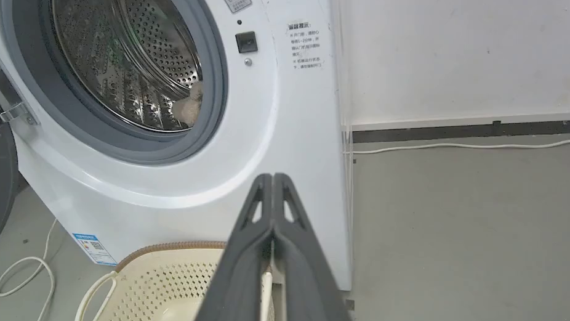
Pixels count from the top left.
the washing machine located at <298, 131> observed depth:
0.372 m
camera depth of the cream basket located at <143, 309>:
0.560 m
extra camera distance pixel <564, 81> compared to pixel <537, 277>:
0.219 m
distance camera to pixel <258, 111>:
0.386 m
depth to pixel <245, 68>:
0.358 m
camera range to pixel <544, 174>:
0.742 m
pixel <421, 73> camera depth:
0.828 m
measured distance the cream basket located at <143, 309> to the washing machine located at <298, 131>:
0.474 m
